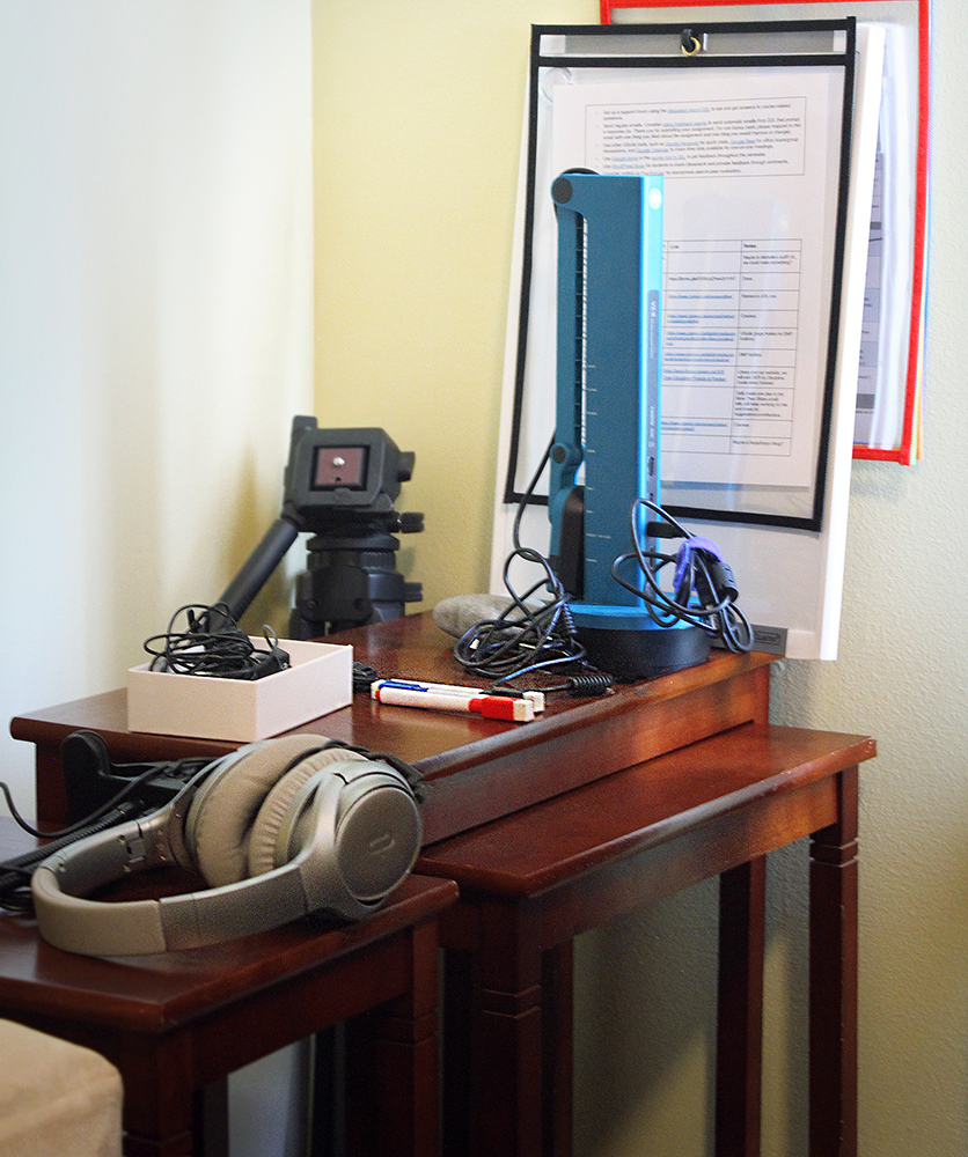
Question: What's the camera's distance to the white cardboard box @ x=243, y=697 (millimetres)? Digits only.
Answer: 1095

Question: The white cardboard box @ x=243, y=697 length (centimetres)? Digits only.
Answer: 12.8

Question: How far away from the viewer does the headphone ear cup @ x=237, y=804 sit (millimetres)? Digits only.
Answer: 957

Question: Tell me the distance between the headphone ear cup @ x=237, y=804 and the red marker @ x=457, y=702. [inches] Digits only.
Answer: 10.6

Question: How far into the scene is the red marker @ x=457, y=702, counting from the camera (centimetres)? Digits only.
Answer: 120.4

